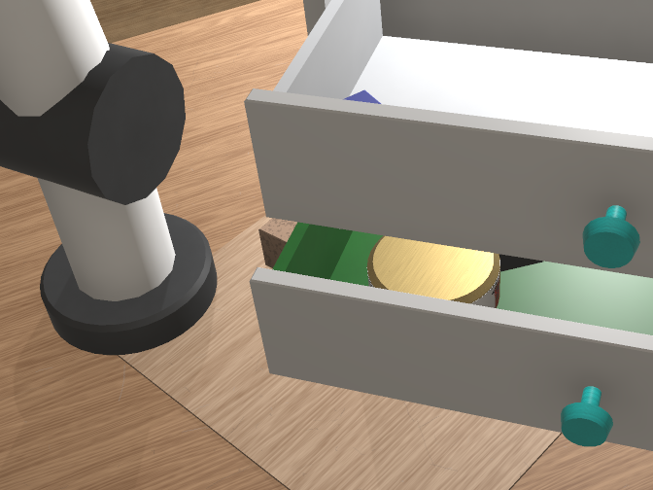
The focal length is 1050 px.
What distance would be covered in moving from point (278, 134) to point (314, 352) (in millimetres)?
140

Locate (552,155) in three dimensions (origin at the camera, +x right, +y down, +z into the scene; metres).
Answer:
(0.111, -0.044, 0.512)

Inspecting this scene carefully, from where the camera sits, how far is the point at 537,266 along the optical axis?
0.699 meters

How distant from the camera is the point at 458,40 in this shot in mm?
721

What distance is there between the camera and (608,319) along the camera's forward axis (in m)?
0.659

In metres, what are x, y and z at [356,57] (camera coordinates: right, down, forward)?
(0.020, -0.123, 0.691)

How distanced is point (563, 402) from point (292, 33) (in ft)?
2.293

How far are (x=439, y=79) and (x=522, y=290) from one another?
150mm

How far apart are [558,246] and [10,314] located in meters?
0.523

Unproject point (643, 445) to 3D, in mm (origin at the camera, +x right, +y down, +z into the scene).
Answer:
(178, 113, 585)

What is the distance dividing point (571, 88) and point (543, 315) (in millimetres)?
147

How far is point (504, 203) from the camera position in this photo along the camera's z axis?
0.543 metres

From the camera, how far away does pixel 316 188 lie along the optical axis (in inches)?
22.91

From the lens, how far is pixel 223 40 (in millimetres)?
1182

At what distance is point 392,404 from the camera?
77.8cm

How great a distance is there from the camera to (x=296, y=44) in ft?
3.808

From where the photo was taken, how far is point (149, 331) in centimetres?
82.7
